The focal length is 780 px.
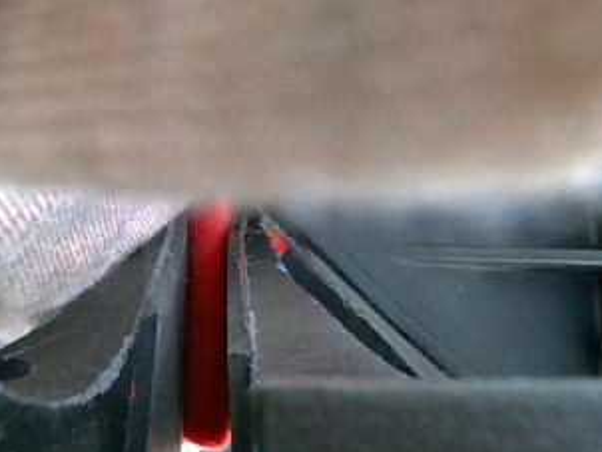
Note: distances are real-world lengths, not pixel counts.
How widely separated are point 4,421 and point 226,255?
82mm

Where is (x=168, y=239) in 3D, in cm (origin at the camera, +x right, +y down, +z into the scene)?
(-2.1, 0.2, 12.1)

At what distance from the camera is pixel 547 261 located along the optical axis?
0.503 ft

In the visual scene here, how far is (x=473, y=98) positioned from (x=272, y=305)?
0.124 ft

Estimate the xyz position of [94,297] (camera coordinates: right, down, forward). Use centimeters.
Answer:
(-2.6, 0.9, 9.8)

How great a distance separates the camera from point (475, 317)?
0.153 m

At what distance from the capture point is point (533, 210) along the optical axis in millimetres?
162

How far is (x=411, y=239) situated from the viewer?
15.1 centimetres

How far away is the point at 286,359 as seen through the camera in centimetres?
8.1

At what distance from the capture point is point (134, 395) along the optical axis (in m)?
0.065

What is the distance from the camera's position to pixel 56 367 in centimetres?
7.5

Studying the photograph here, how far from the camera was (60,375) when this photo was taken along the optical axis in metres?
0.072

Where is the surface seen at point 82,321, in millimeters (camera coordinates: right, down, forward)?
(-25, 11, 90)

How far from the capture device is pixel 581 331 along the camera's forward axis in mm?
162
